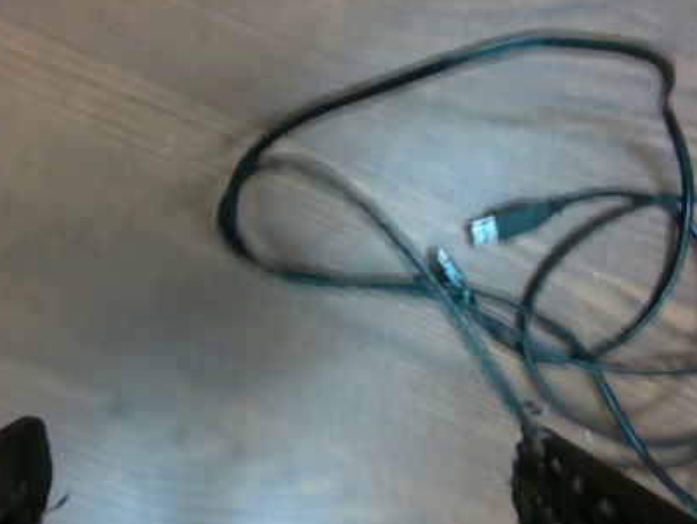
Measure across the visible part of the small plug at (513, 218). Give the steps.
True span ≈ 5.0 cm
Endpoints: (470, 236), (558, 201)
Apparent span = √((558 − 470)² + (236 − 201)²) = 95 px
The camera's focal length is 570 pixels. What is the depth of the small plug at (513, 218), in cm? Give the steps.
Distance from the camera = focal length × true span / apparent span = 570 × 5.0 / 95 = 30.0 cm
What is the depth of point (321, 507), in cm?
31.2
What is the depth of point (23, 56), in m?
0.289
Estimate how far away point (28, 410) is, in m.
0.308
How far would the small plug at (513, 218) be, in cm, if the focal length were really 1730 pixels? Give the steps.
Distance from the camera = focal length × true span / apparent span = 1730 × 5.0 / 95 = 91.1 cm
